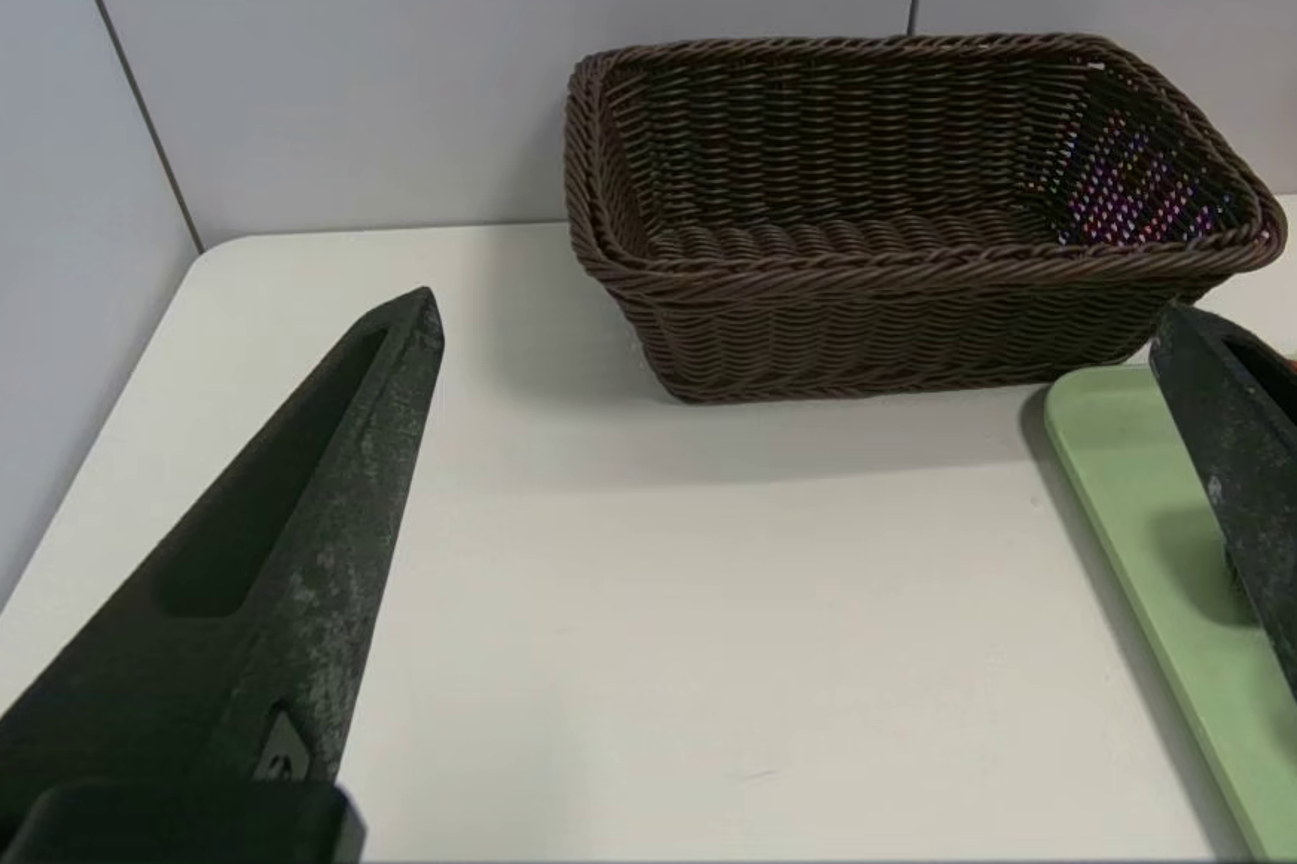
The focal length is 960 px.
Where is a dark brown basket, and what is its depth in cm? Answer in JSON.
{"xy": [909, 211], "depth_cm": 55.2}
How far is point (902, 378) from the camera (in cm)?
44.3
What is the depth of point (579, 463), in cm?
42.0
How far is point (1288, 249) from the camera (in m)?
0.55
